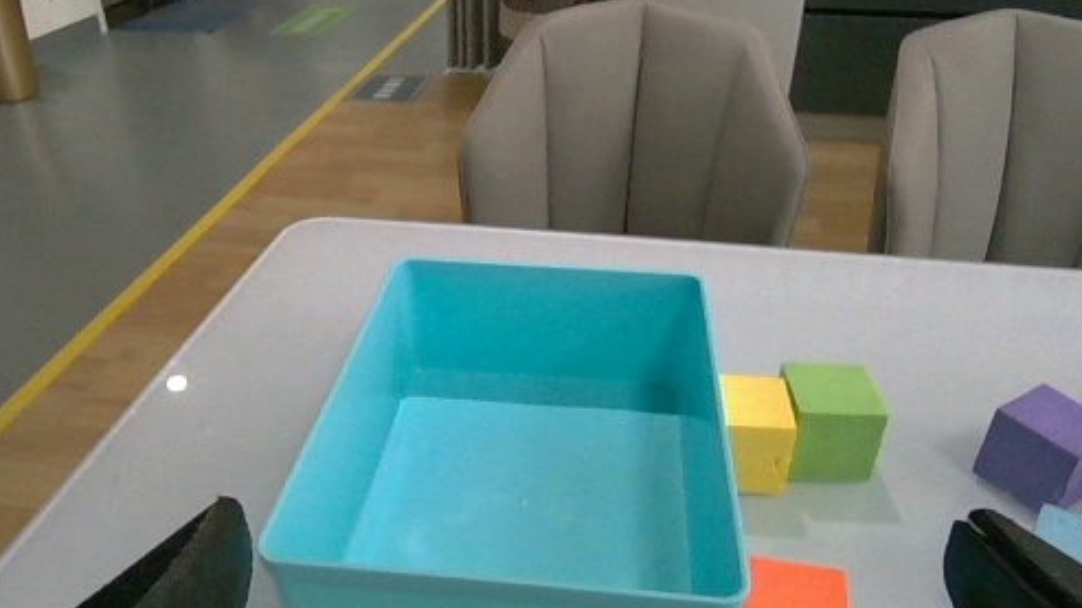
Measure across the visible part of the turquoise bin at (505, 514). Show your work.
Actual size ~ 24.0 cm
Opposite edges: (295, 468), (733, 497)
Size in pixels = sqrt((733 - 295)**2 + (497 - 468)**2) = 439 px
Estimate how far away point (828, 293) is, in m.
0.884
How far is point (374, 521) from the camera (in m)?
0.596
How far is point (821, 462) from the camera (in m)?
0.617
